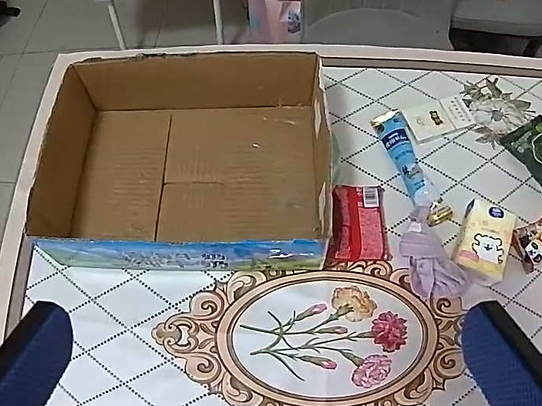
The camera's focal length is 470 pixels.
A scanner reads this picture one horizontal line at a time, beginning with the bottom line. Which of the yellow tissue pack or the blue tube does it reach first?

the yellow tissue pack

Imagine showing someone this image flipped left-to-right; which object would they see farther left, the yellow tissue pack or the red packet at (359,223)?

the yellow tissue pack

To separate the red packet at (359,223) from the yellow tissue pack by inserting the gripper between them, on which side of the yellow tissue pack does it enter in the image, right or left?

left

